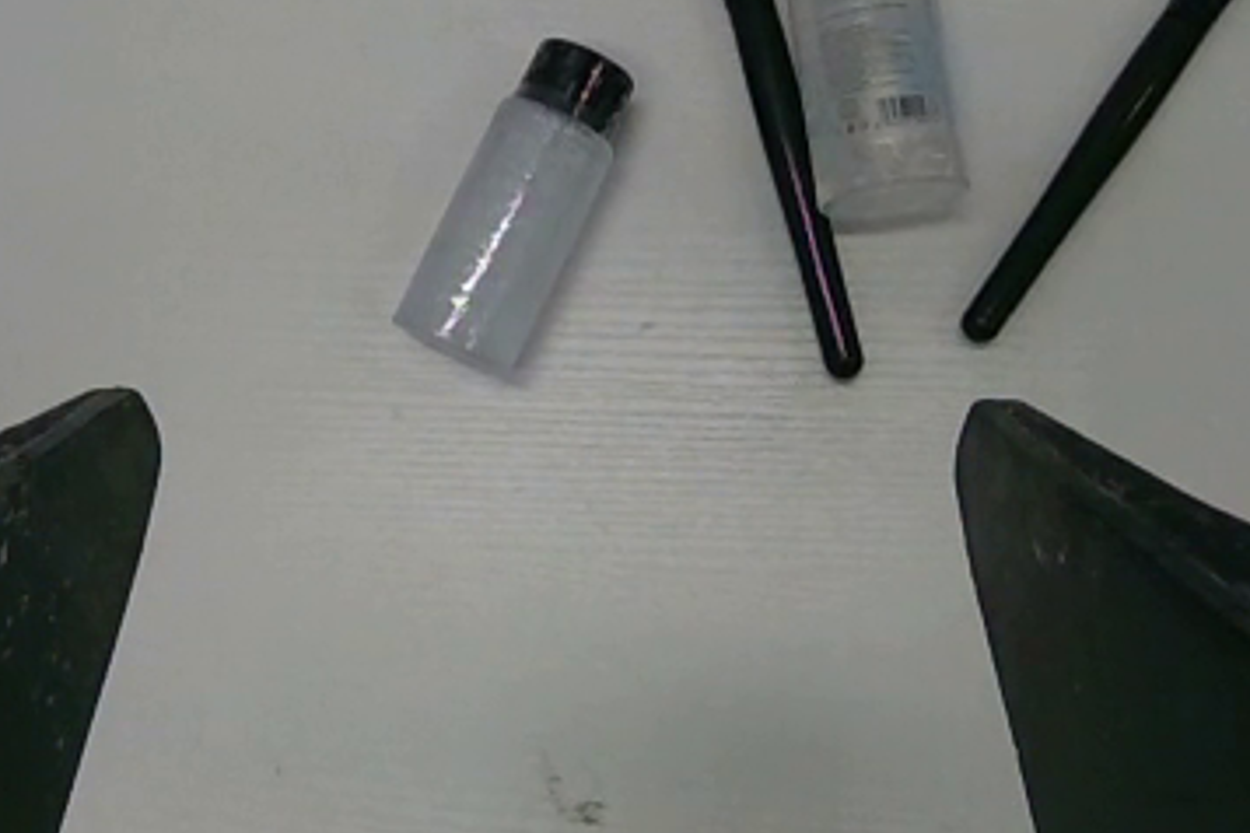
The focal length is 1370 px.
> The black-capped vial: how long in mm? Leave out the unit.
91
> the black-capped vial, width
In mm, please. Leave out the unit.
36
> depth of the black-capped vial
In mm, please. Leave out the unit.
364
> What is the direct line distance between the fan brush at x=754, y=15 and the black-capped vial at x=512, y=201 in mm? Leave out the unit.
90
